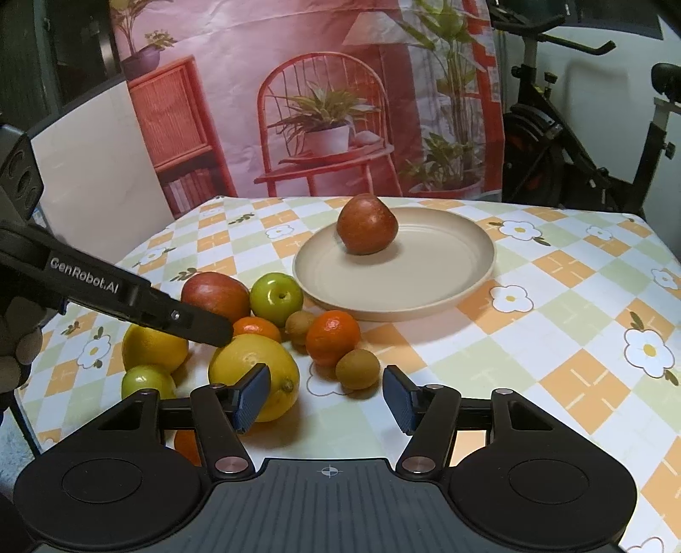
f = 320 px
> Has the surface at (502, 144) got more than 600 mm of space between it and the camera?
yes
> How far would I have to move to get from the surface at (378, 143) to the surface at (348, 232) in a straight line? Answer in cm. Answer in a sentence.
The actual distance between the surface at (378, 143) and the surface at (348, 232) is close to 76.9 cm.
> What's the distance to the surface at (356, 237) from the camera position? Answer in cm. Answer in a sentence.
The surface at (356, 237) sits 31.1 cm from the camera.
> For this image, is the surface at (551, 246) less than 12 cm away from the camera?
no
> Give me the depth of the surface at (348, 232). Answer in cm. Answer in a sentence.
The camera sees the surface at (348, 232) at a depth of 31.4 cm.
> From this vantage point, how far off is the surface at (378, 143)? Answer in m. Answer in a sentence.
From the lens, the surface at (378, 143) is about 0.933 m away.
